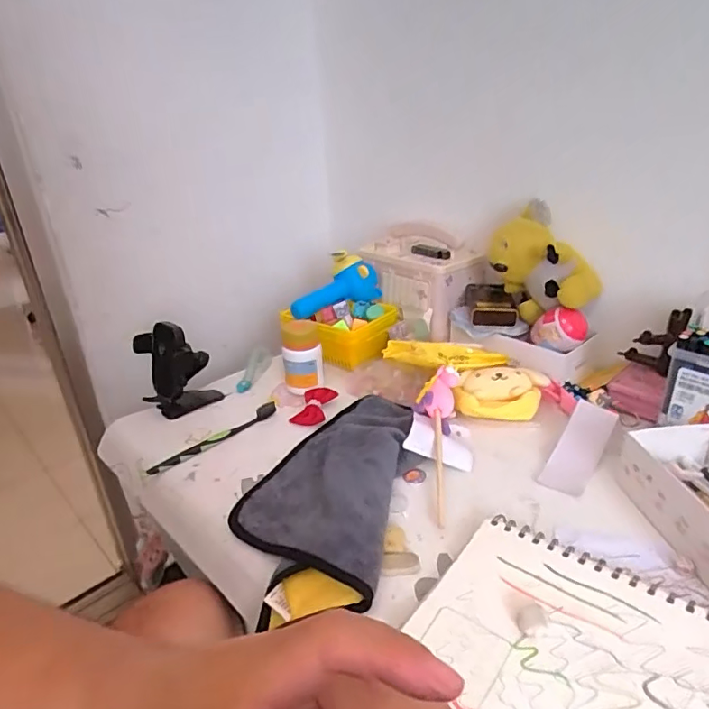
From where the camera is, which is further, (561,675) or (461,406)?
(461,406)

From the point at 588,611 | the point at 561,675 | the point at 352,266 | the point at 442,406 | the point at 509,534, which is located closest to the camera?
the point at 561,675

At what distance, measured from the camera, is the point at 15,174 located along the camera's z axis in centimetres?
79.0

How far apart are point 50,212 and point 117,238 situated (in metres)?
0.10

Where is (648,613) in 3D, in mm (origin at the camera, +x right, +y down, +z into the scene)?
(211, 187, 374)

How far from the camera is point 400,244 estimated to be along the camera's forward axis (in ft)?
2.54

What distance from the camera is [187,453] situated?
59.4 cm

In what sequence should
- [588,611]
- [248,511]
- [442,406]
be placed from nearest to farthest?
[588,611], [248,511], [442,406]

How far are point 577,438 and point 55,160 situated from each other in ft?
2.54

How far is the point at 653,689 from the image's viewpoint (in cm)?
32.9

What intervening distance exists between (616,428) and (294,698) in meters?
0.50

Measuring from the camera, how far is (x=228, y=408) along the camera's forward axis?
683 millimetres

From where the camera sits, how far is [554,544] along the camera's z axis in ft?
1.43

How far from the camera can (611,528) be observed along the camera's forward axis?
46.7cm

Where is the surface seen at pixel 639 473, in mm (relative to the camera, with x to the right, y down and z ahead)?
(262, 109, 478)

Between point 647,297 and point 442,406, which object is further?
point 647,297

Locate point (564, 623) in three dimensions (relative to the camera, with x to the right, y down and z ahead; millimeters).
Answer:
(151, 194, 374)

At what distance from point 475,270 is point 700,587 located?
1.537 feet

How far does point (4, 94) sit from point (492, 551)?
2.773 feet

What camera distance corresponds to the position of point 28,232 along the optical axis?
0.86 m

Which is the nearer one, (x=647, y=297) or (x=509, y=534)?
(x=509, y=534)

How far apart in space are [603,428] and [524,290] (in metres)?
0.22

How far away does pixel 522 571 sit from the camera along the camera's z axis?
41.6 centimetres
